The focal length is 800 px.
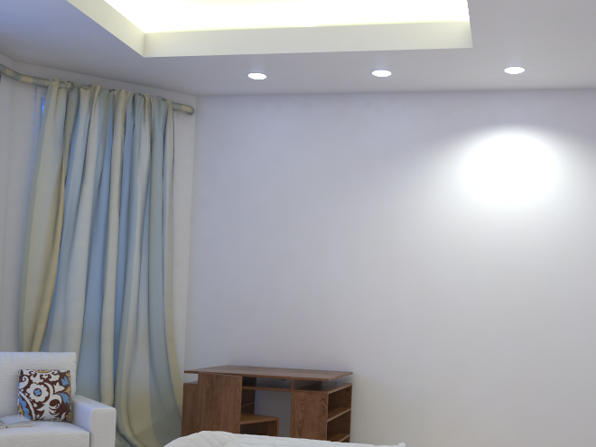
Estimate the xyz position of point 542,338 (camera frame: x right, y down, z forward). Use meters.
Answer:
(1.57, 0.73, 5.04)

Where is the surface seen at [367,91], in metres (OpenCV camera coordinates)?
(0.47, -0.89, 5.52)

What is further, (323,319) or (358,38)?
(323,319)

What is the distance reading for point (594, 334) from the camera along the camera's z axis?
195 inches

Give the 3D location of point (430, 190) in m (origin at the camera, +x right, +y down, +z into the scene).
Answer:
(0.88, -0.22, 5.35)

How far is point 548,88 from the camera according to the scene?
5200mm

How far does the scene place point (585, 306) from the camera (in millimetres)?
4995

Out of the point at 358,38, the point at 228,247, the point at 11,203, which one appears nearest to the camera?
the point at 358,38

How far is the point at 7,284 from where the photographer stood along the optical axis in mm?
5154

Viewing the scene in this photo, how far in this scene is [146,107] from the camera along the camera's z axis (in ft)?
18.3

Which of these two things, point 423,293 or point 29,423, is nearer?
point 29,423

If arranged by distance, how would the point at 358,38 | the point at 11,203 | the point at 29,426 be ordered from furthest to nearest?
the point at 11,203 → the point at 358,38 → the point at 29,426

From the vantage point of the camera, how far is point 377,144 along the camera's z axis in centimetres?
549

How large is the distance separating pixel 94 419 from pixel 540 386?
9.09ft

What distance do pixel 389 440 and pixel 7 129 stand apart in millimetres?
3162

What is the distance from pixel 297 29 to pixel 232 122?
1130 millimetres

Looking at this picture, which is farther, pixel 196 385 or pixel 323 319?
pixel 323 319

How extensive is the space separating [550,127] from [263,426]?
2.65m

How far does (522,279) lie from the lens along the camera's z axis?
5120 mm

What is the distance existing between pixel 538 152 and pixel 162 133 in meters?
2.52

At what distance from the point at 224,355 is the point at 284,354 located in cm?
43

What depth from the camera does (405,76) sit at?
5.13 m

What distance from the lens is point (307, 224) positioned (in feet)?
18.2
